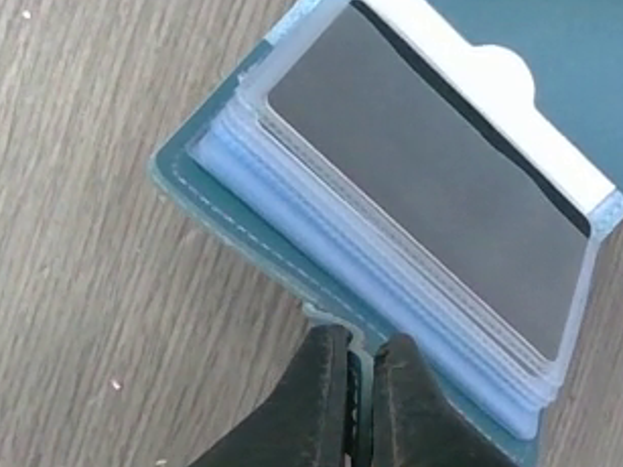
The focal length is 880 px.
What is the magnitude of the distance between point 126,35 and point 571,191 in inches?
4.72

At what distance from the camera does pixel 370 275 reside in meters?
0.174

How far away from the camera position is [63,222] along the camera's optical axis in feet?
0.724

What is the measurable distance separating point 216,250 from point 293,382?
11.2cm

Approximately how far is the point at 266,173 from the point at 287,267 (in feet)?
0.061

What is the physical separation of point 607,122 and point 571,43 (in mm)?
23

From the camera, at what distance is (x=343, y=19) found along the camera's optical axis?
20.9cm

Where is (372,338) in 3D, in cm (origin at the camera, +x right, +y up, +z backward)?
(1.2, -2.1, -17.3)

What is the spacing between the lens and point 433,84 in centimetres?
21.4

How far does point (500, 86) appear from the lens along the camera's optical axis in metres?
0.223

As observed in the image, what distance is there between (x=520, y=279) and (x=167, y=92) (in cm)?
9.8

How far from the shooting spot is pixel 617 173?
0.232 meters

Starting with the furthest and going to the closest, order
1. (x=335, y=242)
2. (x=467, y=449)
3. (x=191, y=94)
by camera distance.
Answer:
(x=191, y=94), (x=335, y=242), (x=467, y=449)

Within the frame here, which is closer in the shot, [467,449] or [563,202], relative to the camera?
[467,449]

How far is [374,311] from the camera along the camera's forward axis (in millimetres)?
174

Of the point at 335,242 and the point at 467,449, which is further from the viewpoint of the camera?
the point at 335,242

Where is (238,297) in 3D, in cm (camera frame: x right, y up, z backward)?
(-1.8, -1.6, -22.8)

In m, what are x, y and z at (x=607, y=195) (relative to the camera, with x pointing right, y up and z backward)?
(0.080, 0.010, -0.232)

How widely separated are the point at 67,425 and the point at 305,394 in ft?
0.430

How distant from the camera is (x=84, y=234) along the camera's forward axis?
222 mm

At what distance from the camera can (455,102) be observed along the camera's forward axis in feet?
0.708

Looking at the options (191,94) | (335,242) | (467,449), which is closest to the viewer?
(467,449)

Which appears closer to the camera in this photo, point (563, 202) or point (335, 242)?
point (335, 242)
